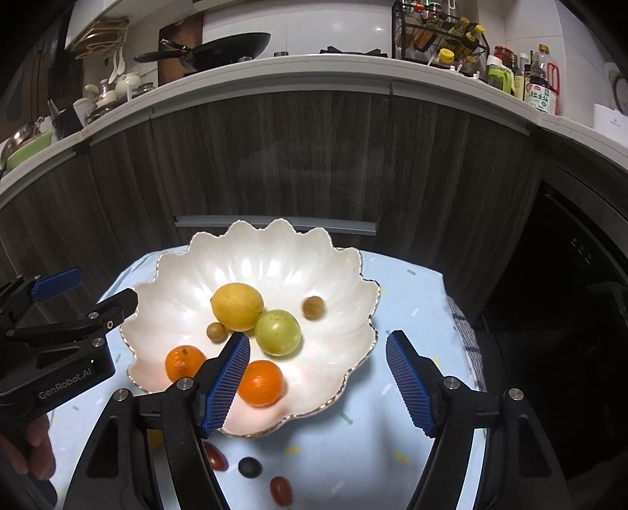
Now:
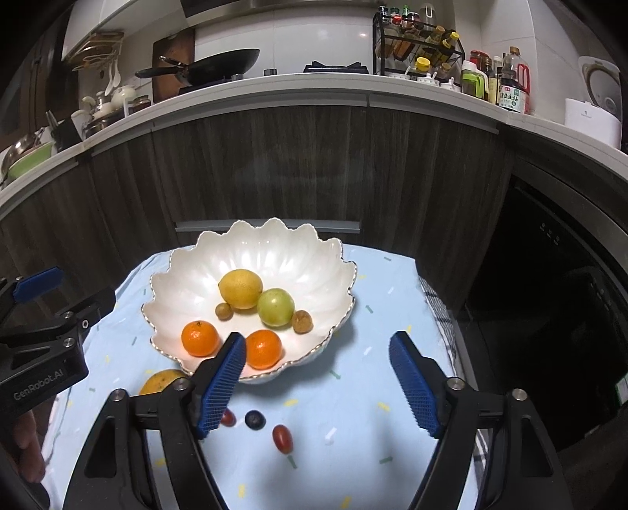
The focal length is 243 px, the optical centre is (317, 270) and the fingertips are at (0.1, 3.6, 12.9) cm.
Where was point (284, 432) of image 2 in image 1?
[283, 484]
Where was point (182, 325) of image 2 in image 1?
[167, 348]
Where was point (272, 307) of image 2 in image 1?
[273, 335]
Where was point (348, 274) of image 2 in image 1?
[368, 296]
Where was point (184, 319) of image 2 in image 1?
[171, 339]
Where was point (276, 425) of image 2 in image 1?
[275, 477]
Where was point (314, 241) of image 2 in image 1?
[328, 249]
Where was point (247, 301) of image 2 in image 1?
[244, 323]
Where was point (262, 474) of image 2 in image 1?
out of view
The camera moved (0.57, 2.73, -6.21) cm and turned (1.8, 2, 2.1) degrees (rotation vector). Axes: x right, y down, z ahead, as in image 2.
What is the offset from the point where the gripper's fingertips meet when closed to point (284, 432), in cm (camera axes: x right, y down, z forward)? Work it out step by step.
Same point in image 1: (283, 484)
Lens distortion: too large to triangulate
Depth by eye: about 19.6 cm
Right of the camera: about -3.2 cm
Down from the camera: about 15.8 cm
Offset = (right, down, depth) - fingertips = (-3.2, 15.8, 19.6) - (0.1, 3.6, 12.9) = (-3.3, 12.2, 6.7) cm
If I closed now, would that point be between the fingertips? no
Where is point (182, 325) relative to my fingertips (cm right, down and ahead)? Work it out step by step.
Same point in image 1: (167, 348)
Lens distortion: too large to triangulate
Depth by eye: about 29.0 cm
Right of the camera: about -18.4 cm
Down from the camera: about 7.6 cm
Offset = (right, down, depth) - fingertips = (-18.4, 7.6, 29.0) - (0.1, 3.6, 12.9) = (-18.5, 4.0, 16.1) cm
If I closed now, would that point be between the fingertips? no
